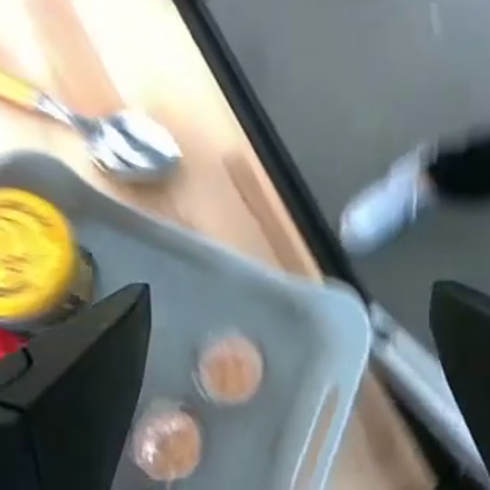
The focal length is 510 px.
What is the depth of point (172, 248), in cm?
29.9
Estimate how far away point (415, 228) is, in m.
1.234
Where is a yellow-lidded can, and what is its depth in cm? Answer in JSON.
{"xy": [11, 269], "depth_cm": 18.5}
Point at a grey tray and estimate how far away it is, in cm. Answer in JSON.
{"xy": [219, 294], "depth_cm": 30.4}
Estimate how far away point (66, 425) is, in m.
0.068
